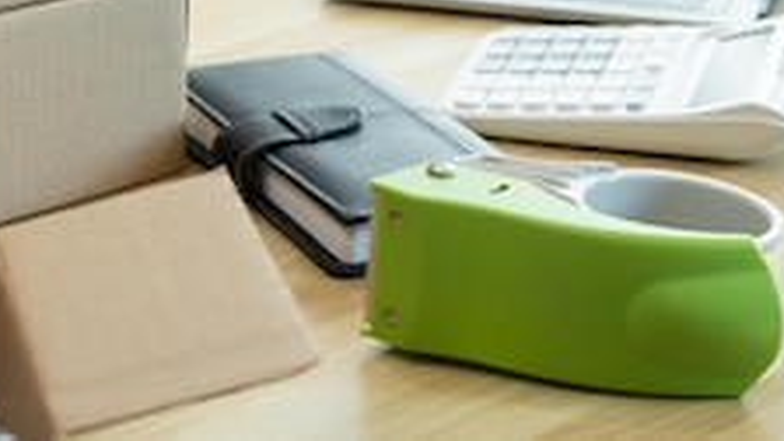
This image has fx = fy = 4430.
Jaw opening for the green tape dispenser near [579, 274]? I need it in cm. Digits only.
Answer:
8
Tell me the actual length of the green tape dispenser near [579, 274]. I need it in cm. Digits only.
Answer:
15
What's the distance from my viewpoint to the green tape dispenser near [579, 274]? I need it in cm. Digits only.
Answer:
160
